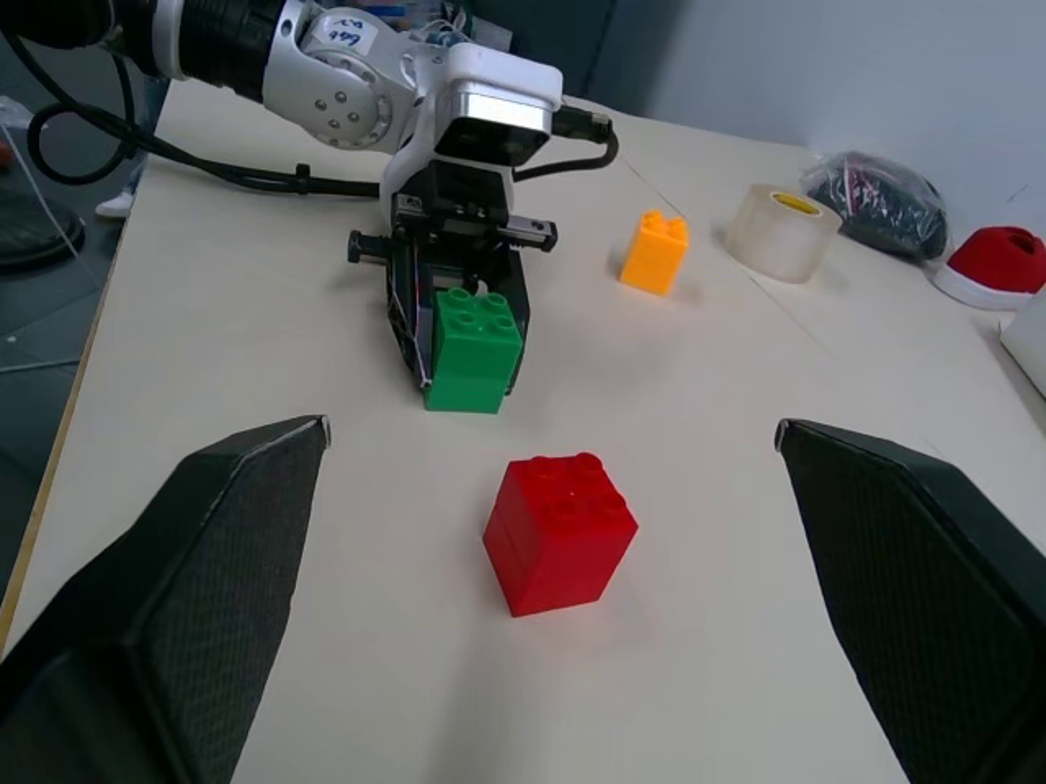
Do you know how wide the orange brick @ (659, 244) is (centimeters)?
3.1cm.
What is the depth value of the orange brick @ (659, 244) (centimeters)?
38.8cm.
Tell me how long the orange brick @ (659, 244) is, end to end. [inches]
1.8in.
